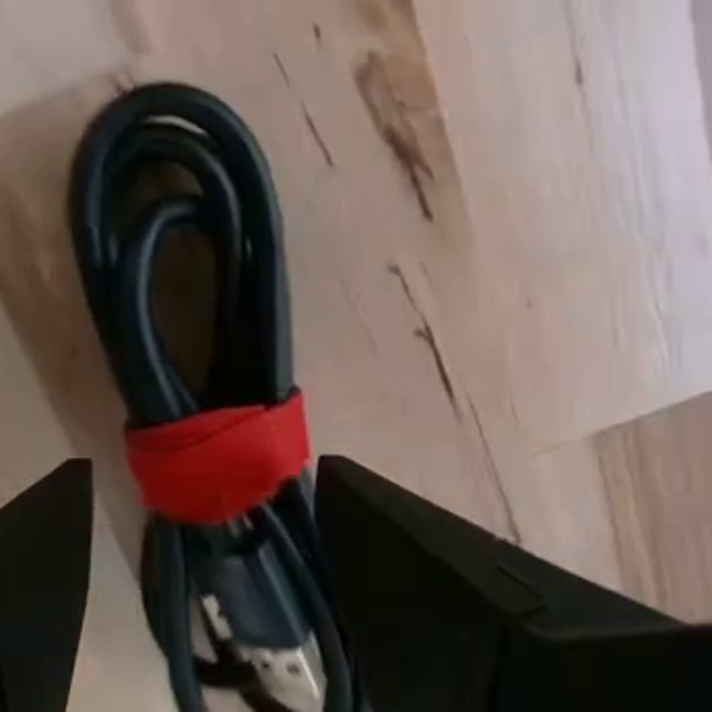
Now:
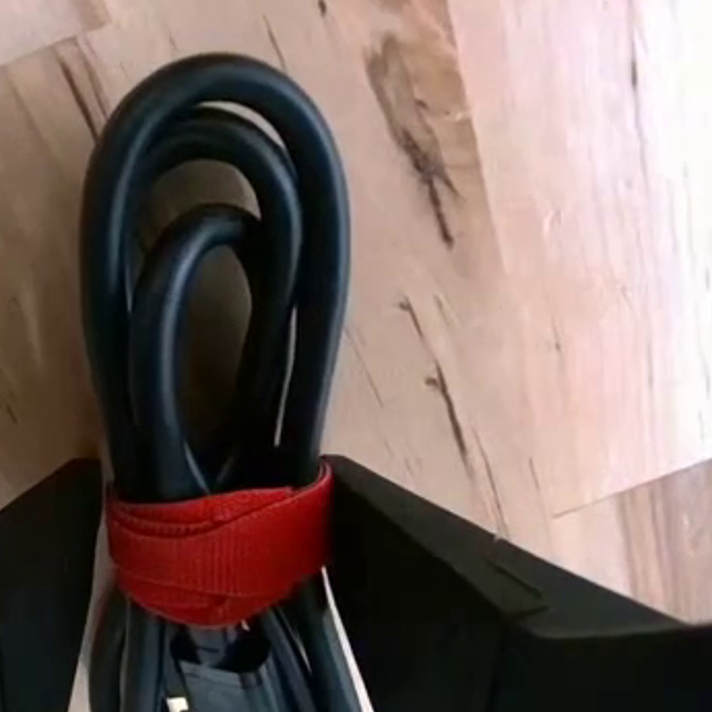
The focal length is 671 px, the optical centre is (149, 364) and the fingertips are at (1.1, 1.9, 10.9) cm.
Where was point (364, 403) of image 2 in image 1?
[360, 351]
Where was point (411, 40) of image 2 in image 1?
[390, 54]
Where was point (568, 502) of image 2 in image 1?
[547, 441]
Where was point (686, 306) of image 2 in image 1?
[641, 270]
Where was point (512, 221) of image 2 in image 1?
[482, 199]
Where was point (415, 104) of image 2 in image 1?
[396, 105]
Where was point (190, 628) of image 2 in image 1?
[201, 526]
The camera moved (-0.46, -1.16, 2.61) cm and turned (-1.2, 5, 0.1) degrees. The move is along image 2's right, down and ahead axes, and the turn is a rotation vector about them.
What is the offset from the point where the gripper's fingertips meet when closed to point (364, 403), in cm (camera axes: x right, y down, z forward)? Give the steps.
In image 1: (360, 351)
Lens distortion: small
With the camera's turn undone = (360, 351) rotated by (1.2, -5, -0.1) degrees = (297, 337)
Shift in x = 297 - 364 = -67 px
Pixels from centre = 297 - 149 = 148 px
Depth = (focal length × move right - pixels from centre × move ahead) / shift = (671 × (-0.46) - 148 × 2.61) / (-67) = (-308.66 - 386.28) / (-67) = -694.94 / (-67) = 10.4 cm
Right of the camera = (x - centre x) × depth / focal length = (364 - 149) × 10.4 / 671 = 3.3 cm
Down from the camera = (y - centre y) × depth / focal length = (403 - 364) × 10.4 / 671 = 0.6 cm
From the fingertips = (right, down, depth) - fingertips = (3.3, 0.6, 10.4) - (1.1, 1.9, 10.9) = (2.2, -1.3, -0.5) cm
Would the fingertips close on that exact spot? maybe
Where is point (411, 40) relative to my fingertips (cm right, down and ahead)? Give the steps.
In image 1: (390, 54)
Lens distortion: small
With the camera's turn undone = (390, 54) rotated by (1.2, -5, -0.1) degrees = (327, 45)
Shift in x = 327 - 411 = -84 px
Pixels from centre = 327 - 149 = 178 px
Depth = (focal length × move right - pixels from centre × move ahead) / shift = (671 × (-0.46) - 178 × 2.61) / (-84) = (-308.66 - 464.58) / (-84) = -773.24 / (-84) = 9.2 cm
Right of the camera = (x - centre x) × depth / focal length = (411 - 149) × 9.2 / 671 = 3.6 cm
Down from the camera = (y - centre y) × depth / focal length = (40 - 364) × 9.2 / 671 = -4.4 cm
From the fingertips = (right, down, depth) - fingertips = (3.6, -4.4, 9.2) - (1.1, 1.9, 10.9) = (2.5, -6.3, -1.7) cm
Would the fingertips close on that exact spot? no
